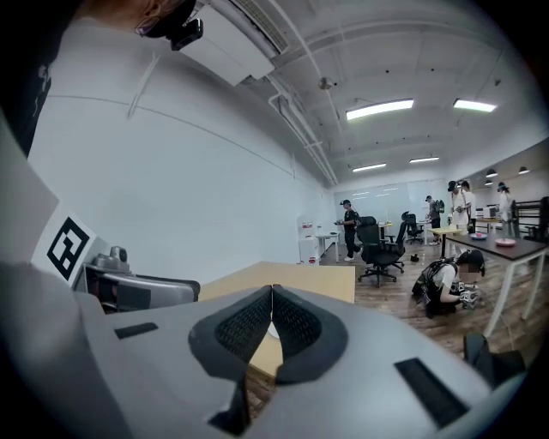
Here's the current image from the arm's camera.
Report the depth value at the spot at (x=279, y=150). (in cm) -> 205.3 centimetres
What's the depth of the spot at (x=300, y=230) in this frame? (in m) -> 2.376 metres
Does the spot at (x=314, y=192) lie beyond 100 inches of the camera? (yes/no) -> yes
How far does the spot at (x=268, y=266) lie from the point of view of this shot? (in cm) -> 126.5 centimetres
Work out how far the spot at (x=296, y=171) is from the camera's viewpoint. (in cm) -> 257.3 centimetres
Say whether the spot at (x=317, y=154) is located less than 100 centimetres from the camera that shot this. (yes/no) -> no
